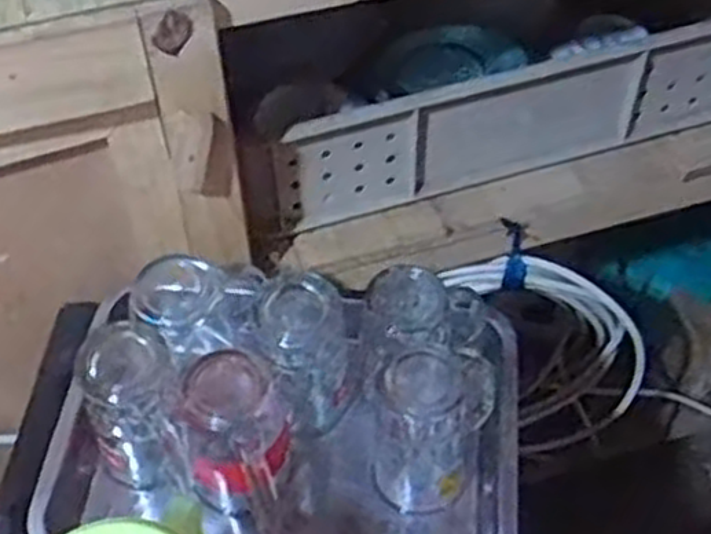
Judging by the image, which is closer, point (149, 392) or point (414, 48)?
point (149, 392)

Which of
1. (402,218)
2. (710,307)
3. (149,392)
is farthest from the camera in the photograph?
(710,307)

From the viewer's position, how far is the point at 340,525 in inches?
29.41

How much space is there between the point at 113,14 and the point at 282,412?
316 millimetres

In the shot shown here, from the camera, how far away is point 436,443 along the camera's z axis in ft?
2.259

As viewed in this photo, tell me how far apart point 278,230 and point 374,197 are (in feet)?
0.345

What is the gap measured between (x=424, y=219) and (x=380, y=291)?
27.0 cm

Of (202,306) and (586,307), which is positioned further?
(586,307)

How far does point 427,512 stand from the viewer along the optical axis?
74.5cm

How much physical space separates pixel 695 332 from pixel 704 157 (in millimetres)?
537

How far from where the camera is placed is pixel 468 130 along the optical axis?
952 millimetres

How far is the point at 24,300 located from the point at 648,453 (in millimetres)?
1042

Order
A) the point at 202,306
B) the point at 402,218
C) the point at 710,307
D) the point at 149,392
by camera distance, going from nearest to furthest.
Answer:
the point at 149,392 → the point at 202,306 → the point at 402,218 → the point at 710,307

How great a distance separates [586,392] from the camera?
1238mm

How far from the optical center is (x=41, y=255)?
2.777 ft

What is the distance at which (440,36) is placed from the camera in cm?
102.3

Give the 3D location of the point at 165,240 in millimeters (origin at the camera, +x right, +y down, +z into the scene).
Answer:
(-168, -24, 853)

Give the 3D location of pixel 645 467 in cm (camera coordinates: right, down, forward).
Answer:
(45.7, 31.5, 156.8)

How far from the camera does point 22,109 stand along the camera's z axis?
2.224 feet

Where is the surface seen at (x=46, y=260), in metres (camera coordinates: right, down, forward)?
(-0.277, -0.005, 0.856)

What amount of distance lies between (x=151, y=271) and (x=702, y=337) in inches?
40.91

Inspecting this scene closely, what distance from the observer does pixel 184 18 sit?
2.199 feet
